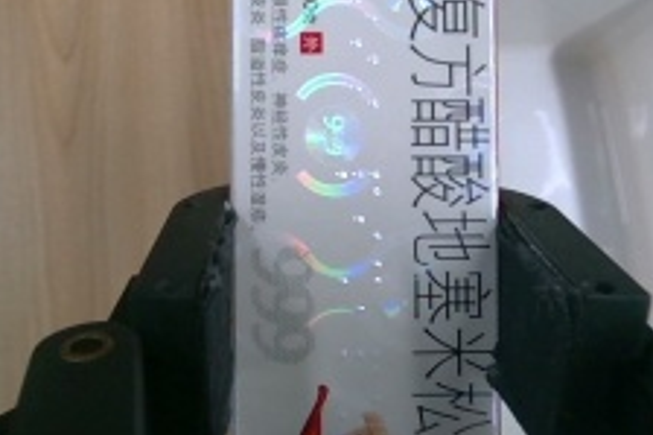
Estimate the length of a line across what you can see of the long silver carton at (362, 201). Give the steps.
Physical size ≈ 3.9 cm
Edge pixels: (228, 201), (494, 201)
Apparent size = 494 − 228 = 266 px
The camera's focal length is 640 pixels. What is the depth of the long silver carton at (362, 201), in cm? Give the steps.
Depth = focal length × physical size / apparent size = 640 × 3.9 / 266 = 9.4 cm
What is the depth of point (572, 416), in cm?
7.5
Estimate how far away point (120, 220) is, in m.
0.273
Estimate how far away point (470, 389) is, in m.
0.091
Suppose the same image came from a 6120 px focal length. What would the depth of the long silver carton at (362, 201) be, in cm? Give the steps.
Depth = focal length × physical size / apparent size = 6120 × 3.9 / 266 = 89.7 cm
